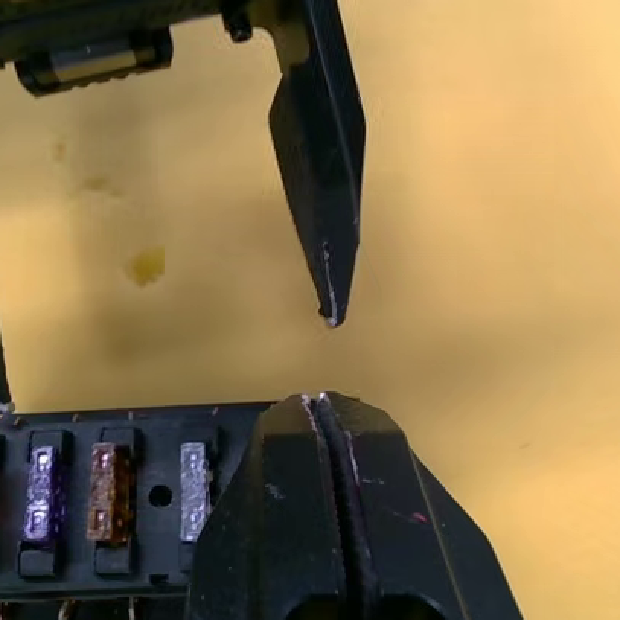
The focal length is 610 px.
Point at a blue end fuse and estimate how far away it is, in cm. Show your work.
Location: (43, 509)
Opposite edges: (40, 544), (51, 446)
Apparent span = √((51 − 40)² + (544 − 446)²) = 99 px
Actual span ≈ 1.9 cm
Depth = focal length × actual span / apparent span = 610 × 1.9 / 99 = 11.7 cm
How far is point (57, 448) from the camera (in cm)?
12.2
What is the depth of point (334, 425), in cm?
8.4
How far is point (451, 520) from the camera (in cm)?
7.0
